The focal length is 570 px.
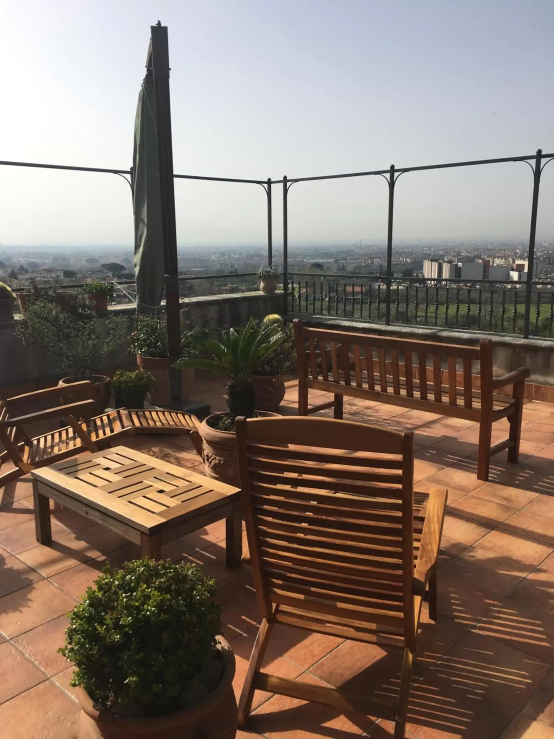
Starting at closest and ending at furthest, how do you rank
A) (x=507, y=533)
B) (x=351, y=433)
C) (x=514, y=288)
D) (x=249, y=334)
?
(x=351, y=433), (x=507, y=533), (x=249, y=334), (x=514, y=288)

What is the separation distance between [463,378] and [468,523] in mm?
1498

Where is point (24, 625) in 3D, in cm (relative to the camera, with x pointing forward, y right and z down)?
(240, -106, 107)

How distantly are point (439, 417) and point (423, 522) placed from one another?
11.2 feet

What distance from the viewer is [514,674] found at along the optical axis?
6.96 feet

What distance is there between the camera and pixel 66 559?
296 centimetres

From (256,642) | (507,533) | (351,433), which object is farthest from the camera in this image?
(507,533)

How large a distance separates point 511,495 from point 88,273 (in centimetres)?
491

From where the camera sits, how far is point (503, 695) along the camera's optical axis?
6.59ft

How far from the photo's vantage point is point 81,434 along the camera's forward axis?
355 cm

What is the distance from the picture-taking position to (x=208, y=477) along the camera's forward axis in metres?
3.43

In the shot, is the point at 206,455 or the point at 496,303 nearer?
the point at 206,455

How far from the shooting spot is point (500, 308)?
6.32 metres

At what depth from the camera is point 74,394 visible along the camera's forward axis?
5.06 metres

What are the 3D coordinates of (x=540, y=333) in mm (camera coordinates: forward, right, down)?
(6121, 2815, -388)

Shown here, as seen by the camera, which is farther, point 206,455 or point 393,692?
point 206,455

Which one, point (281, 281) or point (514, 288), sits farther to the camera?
point (281, 281)

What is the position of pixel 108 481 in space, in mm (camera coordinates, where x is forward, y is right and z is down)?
(2902, -851, 568)

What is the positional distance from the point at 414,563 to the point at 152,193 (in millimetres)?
4039

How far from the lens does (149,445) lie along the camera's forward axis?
480cm

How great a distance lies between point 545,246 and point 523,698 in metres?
5.01

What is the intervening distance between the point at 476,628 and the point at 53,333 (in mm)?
4419

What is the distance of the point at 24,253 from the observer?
5.96m
